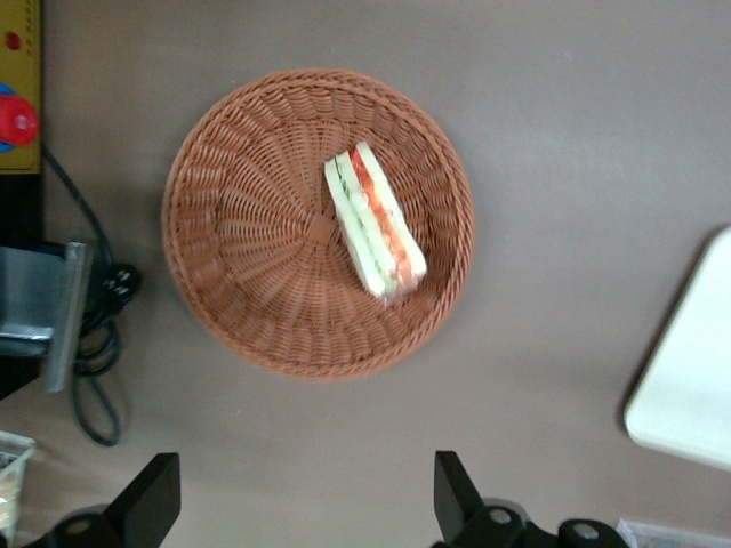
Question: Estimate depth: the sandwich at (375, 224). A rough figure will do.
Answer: approximately 15 inches

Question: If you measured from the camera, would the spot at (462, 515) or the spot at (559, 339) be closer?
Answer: the spot at (462, 515)

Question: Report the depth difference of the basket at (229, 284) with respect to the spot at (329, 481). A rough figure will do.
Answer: approximately -3 inches

